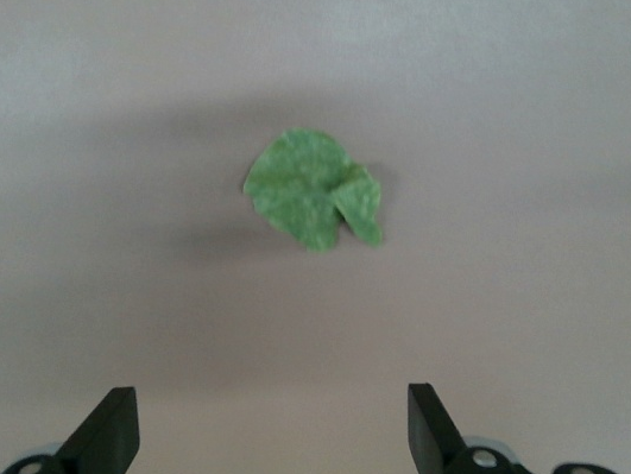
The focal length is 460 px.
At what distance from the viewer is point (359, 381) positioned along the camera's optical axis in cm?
48.4

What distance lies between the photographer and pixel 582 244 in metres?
0.420

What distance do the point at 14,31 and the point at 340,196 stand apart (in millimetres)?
308

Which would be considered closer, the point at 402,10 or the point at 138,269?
the point at 402,10

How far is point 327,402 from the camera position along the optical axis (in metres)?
0.494

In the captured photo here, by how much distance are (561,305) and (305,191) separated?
0.268 metres

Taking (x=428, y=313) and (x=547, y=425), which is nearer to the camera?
(x=428, y=313)

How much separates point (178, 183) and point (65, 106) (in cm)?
11.8

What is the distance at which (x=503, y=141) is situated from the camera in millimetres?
392

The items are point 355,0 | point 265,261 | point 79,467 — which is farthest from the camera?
point 265,261

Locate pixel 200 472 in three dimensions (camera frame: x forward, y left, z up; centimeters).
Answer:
(53.7, 13.5, -27.4)

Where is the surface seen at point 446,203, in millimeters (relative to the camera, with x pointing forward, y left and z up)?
(413, -117, 30)

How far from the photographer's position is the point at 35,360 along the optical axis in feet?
1.613

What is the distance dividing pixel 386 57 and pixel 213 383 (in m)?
0.366

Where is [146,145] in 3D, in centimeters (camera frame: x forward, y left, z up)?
(40.3, 15.1, 8.2)

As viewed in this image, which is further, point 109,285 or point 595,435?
point 595,435

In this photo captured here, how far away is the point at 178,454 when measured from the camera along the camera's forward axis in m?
0.529

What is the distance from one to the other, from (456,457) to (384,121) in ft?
1.039

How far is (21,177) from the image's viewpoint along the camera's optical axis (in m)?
0.418

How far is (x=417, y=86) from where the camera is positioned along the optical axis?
1.239 feet

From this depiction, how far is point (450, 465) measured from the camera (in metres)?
0.109

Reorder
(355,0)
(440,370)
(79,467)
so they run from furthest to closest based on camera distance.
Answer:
(440,370) > (355,0) > (79,467)

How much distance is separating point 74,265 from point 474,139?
1.296 ft
